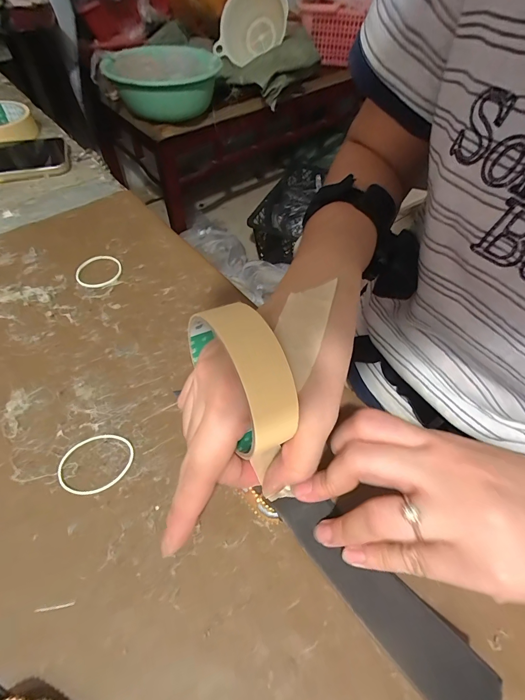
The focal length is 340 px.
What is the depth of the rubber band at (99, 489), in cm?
21.7
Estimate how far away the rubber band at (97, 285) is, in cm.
31.8
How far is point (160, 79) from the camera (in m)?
0.92
